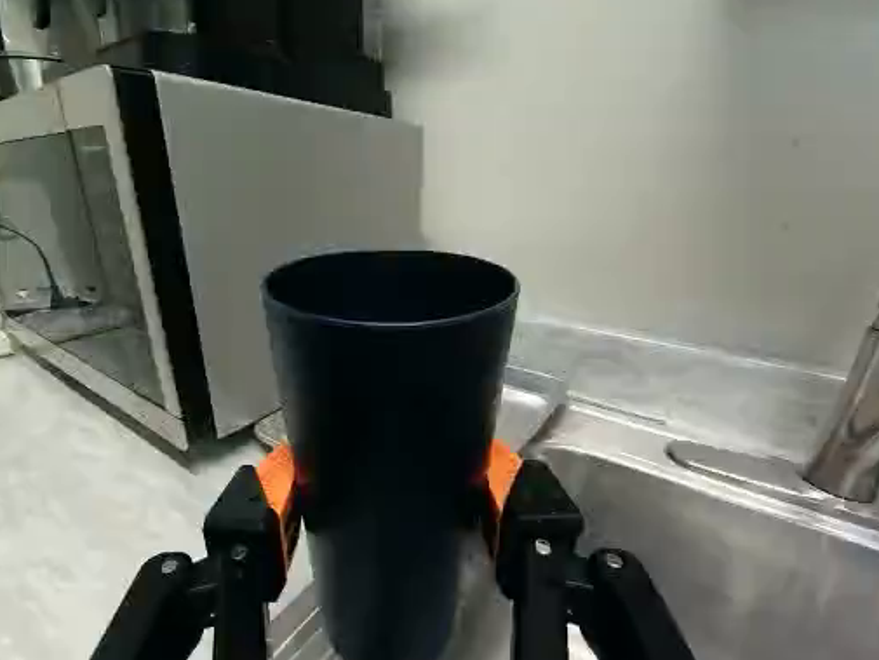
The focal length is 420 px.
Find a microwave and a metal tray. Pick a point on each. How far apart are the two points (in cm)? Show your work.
Microwave: at (136, 197), depth ~ 28.7 cm
Metal tray: at (535, 394), depth ~ 54.5 cm
Gap across the image ~ 39.8 cm
Depth gap = 54.5 - 28.7 = 25.8 cm
Straight-line distance = sqrt(gap across the image**2 + depth gap**2) = sqrt(39.8**2 + 25.8**2) = 47.4 cm
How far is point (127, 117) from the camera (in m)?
0.270
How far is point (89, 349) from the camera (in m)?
0.442
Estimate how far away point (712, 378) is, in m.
0.463
